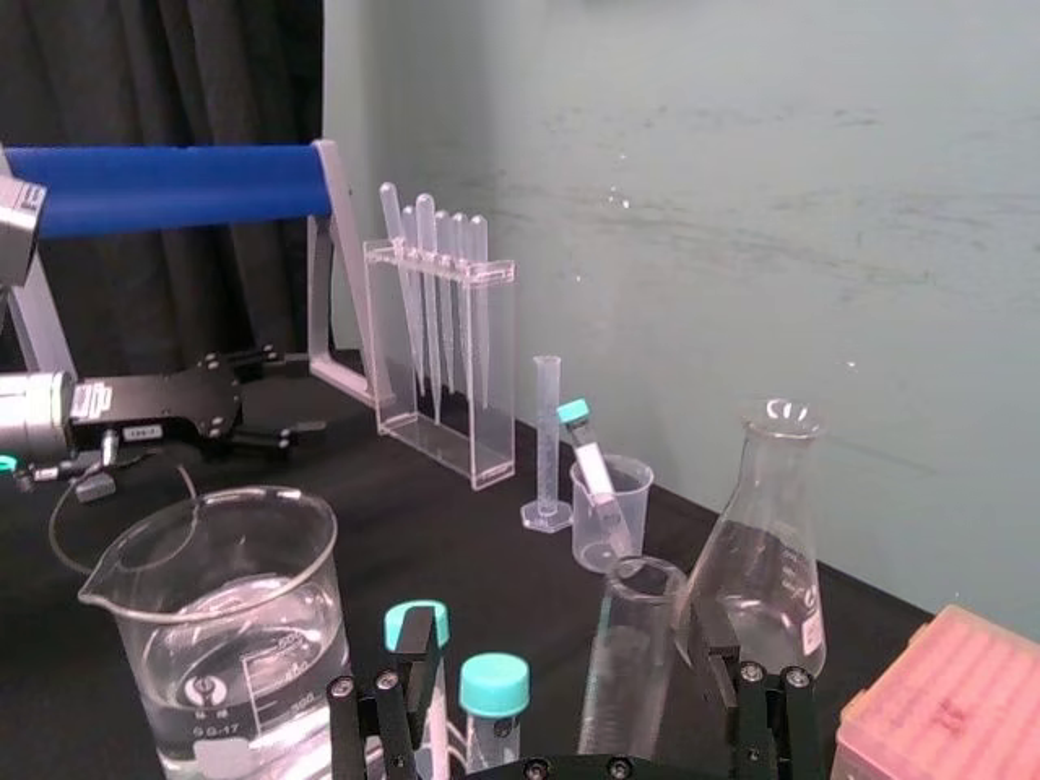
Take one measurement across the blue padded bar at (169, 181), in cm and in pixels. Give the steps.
Physical span ≈ 7.1 cm
Edges: (169, 146), (170, 228)
Span in pixels = √((170 − 169)² + (228 − 146)²) = 82 px
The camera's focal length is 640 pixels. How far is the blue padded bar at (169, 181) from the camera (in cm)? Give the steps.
Distance = focal length × physical span / span in pixels = 640 × 7.1 / 82 = 55.4 cm
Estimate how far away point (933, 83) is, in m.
0.542
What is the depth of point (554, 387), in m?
0.460
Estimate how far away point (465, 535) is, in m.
0.483
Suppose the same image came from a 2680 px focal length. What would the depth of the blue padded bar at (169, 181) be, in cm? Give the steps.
Distance = focal length × physical span / span in pixels = 2680 × 7.1 / 82 = 232.0 cm
